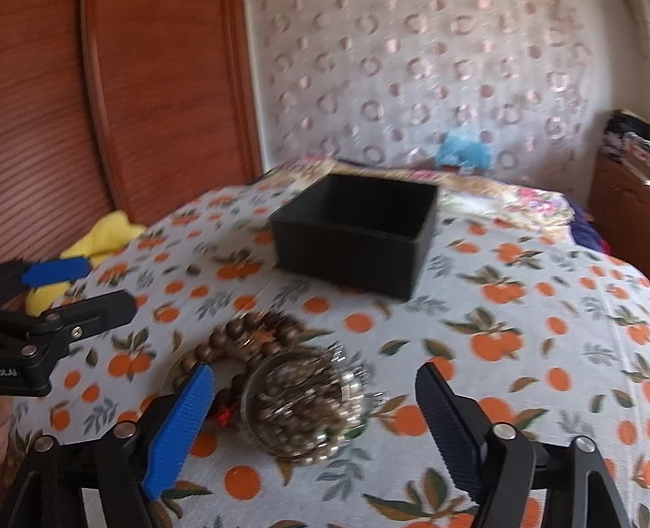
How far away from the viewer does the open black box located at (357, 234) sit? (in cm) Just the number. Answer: 23.1
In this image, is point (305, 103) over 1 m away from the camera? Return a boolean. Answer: True
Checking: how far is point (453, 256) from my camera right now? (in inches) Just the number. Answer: 11.6
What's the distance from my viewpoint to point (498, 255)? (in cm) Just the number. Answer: 29.0
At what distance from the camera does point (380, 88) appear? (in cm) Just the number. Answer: 183.5
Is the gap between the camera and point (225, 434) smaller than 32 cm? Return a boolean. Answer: True
